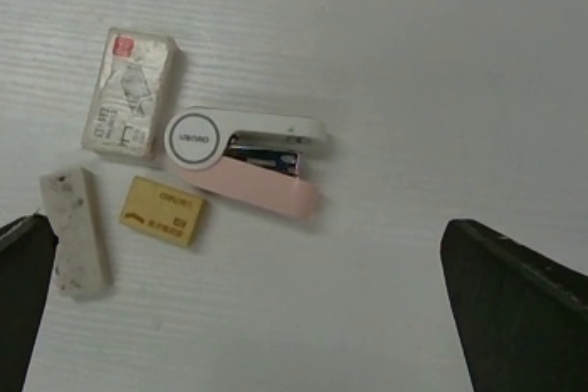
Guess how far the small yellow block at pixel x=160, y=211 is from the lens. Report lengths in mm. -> 281 millimeters.
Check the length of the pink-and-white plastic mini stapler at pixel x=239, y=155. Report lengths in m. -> I'd guess 0.055 meters.
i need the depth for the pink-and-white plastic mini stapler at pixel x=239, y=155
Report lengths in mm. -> That's 272 millimeters.
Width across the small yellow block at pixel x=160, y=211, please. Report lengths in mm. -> Just about 22 millimeters.
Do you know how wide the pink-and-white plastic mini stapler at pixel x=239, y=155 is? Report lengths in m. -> About 0.035 meters.
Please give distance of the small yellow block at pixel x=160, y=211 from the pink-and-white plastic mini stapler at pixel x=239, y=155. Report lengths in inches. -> Just about 1.6 inches.
